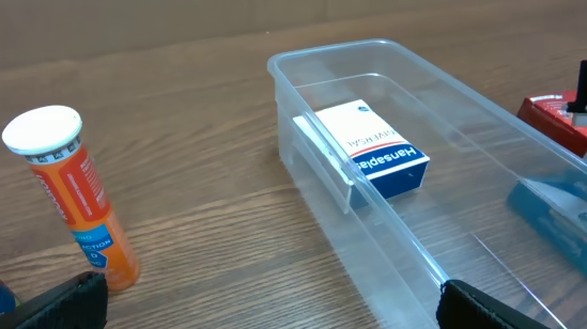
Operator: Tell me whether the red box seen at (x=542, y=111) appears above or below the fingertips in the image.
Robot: Above
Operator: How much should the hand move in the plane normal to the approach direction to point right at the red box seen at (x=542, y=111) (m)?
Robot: 0.295m right; 0.035m down
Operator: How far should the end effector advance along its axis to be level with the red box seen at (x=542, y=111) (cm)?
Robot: Roughly 29.5cm
